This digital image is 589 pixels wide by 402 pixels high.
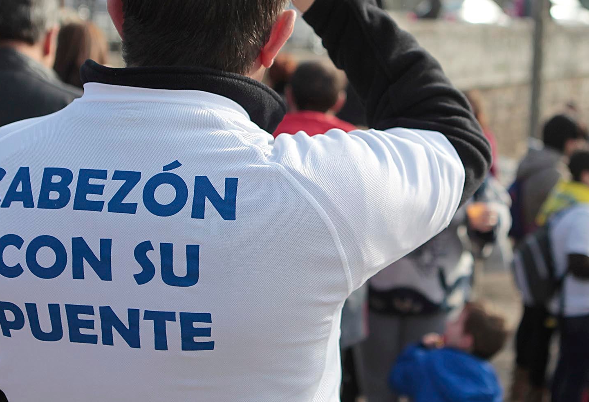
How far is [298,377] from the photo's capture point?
4.38ft

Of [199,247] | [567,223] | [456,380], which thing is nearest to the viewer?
[199,247]

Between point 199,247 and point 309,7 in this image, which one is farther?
point 309,7

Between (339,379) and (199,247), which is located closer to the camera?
(199,247)

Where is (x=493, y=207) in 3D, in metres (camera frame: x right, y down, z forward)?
(0.91, 0.03, 4.26)

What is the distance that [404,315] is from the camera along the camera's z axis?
453 cm

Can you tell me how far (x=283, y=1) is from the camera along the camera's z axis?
4.58 ft

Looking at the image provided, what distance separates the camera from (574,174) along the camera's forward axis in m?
5.23

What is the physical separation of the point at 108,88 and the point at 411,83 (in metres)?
0.49

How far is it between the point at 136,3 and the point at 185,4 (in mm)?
76

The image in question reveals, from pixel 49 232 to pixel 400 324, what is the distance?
134 inches

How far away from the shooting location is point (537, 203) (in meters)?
6.25

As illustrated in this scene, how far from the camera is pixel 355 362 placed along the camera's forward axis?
225 inches

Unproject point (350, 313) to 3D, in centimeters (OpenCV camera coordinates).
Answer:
(25, 49, 411)

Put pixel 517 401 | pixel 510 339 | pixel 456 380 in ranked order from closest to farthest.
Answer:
pixel 456 380
pixel 517 401
pixel 510 339

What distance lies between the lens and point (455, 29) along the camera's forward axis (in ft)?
42.5

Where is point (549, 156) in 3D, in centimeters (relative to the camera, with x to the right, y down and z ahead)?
(172, -30, 627)

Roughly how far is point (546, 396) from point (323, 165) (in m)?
5.21

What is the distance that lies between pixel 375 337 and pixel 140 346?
3.38 meters

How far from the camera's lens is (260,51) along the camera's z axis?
4.63 feet

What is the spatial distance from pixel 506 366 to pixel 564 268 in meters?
1.85

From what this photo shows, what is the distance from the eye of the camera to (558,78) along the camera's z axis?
16609 millimetres

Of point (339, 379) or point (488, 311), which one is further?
point (488, 311)
